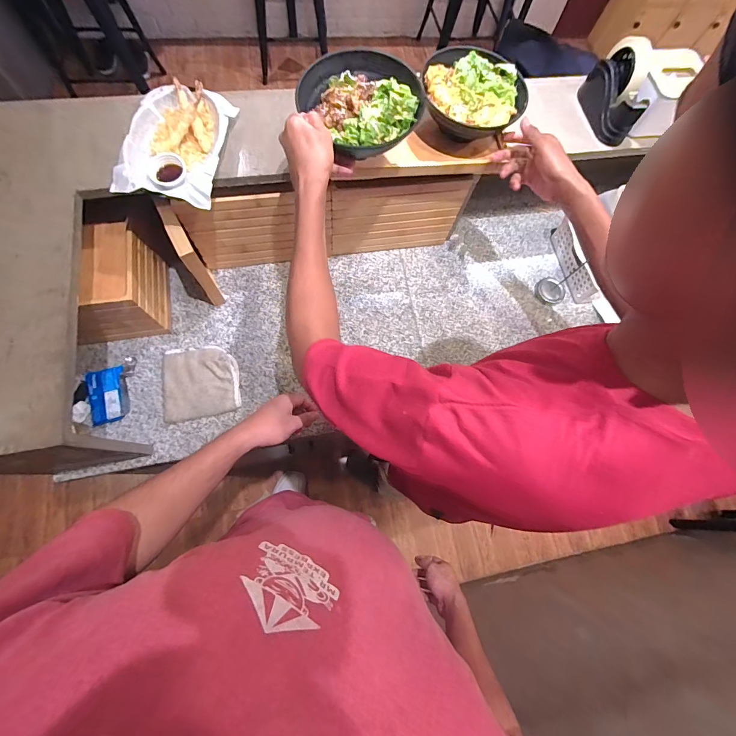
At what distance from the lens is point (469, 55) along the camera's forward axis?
2.001ft

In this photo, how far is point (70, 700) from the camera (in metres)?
0.16

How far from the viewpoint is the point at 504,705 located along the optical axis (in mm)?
441

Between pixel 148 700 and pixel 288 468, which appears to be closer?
pixel 148 700

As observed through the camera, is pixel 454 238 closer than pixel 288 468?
Yes

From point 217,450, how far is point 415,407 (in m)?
0.33

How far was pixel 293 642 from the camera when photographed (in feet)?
0.73

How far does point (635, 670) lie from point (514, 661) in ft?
0.81

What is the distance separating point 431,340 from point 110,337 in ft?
2.23

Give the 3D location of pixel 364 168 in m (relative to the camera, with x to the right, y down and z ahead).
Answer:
(-0.006, -0.341, 0.600)

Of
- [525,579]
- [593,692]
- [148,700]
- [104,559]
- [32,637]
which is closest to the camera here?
[148,700]

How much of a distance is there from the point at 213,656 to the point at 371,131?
0.59 m

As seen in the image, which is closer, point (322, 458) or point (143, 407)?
point (143, 407)

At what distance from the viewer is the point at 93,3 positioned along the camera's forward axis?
4.638 feet

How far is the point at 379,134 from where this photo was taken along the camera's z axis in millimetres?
501

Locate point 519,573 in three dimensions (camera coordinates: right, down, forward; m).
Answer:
(0.592, 0.803, 1.374)

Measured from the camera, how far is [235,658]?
0.20 m

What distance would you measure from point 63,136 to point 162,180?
0.672 ft

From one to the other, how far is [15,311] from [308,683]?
614 mm

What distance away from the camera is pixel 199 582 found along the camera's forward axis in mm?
229

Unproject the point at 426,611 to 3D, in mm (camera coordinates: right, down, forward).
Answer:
(56, 236, 341)

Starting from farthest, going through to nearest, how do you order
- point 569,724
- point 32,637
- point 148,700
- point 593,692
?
point 593,692, point 569,724, point 32,637, point 148,700

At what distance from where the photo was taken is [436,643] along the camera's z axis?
301 mm
